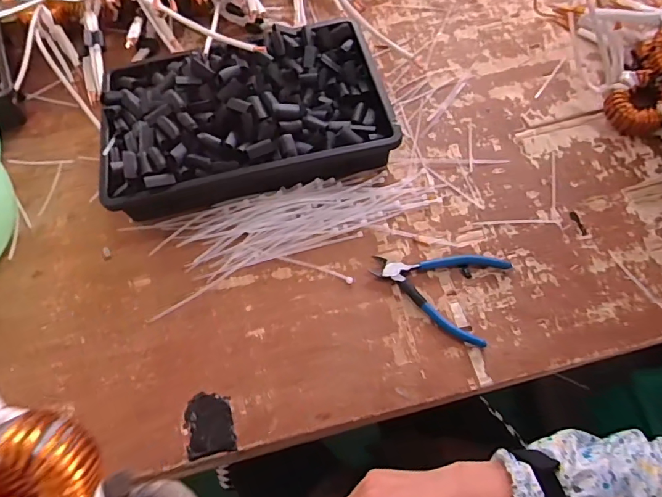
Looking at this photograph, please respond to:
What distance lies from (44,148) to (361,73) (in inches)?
18.21

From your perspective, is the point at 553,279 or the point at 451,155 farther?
the point at 451,155

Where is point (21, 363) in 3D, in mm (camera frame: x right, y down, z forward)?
(-339, 126, 507)

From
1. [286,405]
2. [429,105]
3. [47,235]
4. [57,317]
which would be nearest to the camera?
[286,405]

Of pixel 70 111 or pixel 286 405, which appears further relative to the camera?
pixel 70 111

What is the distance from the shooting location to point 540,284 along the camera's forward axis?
0.515 metres

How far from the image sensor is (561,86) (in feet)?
2.155

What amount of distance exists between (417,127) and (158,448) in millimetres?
501

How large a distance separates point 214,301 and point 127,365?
11.3 centimetres

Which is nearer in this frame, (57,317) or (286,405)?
(286,405)

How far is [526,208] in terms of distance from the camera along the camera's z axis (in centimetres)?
56.3

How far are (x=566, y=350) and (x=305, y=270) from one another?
0.293 meters

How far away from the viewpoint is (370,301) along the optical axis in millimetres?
520

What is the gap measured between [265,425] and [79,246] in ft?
1.088

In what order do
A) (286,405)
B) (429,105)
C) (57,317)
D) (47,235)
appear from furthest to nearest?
1. (429,105)
2. (47,235)
3. (57,317)
4. (286,405)

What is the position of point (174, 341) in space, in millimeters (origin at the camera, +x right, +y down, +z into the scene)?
(-174, 104, 514)

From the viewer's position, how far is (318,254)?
0.555 m

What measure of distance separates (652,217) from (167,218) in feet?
1.933

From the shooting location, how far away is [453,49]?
2.274ft

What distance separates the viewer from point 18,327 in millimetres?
532

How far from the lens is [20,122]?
685mm

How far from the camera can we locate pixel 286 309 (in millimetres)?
526

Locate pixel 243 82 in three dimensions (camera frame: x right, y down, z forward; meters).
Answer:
(-0.110, -0.209, 0.581)
